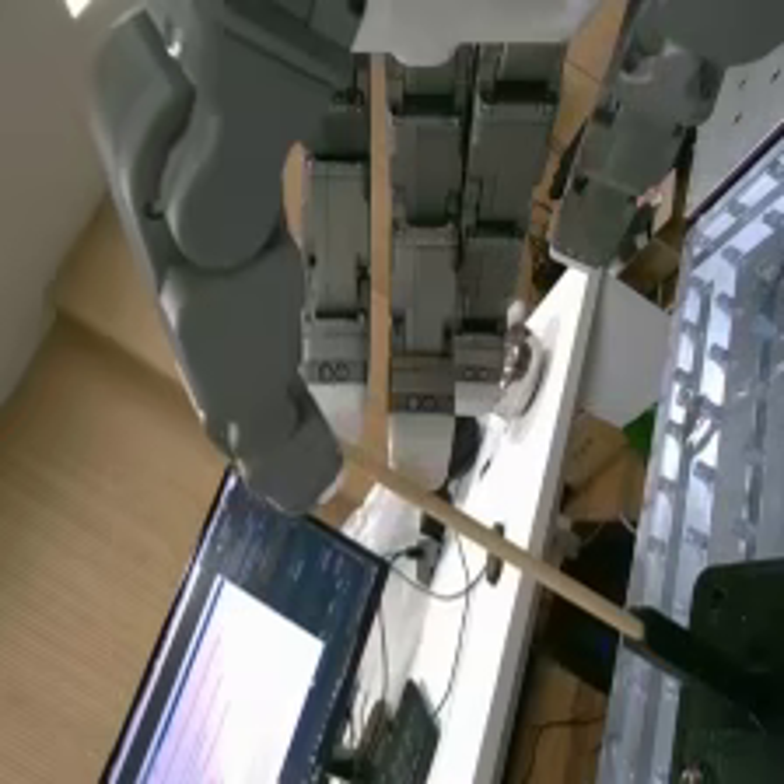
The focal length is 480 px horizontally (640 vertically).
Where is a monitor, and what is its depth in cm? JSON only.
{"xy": [250, 680], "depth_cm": 79.7}
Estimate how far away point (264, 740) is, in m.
0.777
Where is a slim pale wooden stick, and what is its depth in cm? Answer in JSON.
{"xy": [572, 593], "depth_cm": 15.0}
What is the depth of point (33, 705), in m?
2.138
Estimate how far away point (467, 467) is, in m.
0.886
